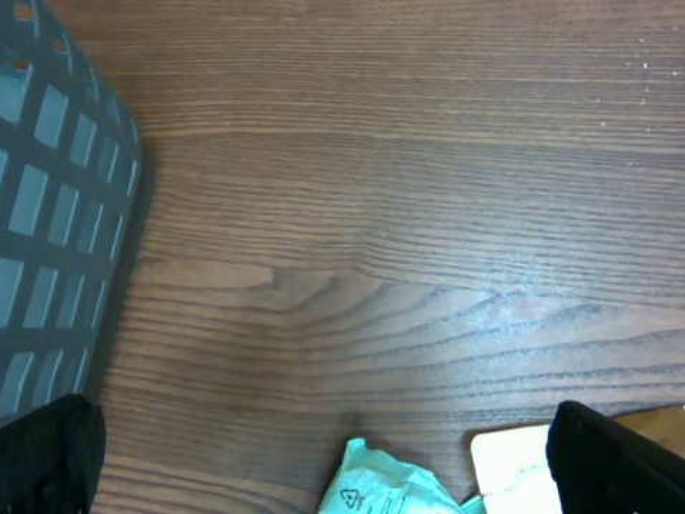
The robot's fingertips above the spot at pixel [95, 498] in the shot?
Yes.

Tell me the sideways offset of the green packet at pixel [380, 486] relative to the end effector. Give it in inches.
Roughly 1.2 inches to the right for the green packet at pixel [380, 486].

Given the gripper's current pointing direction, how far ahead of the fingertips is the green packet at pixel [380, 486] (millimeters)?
Around 88 millimeters forward.

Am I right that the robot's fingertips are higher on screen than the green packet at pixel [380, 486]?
Yes.

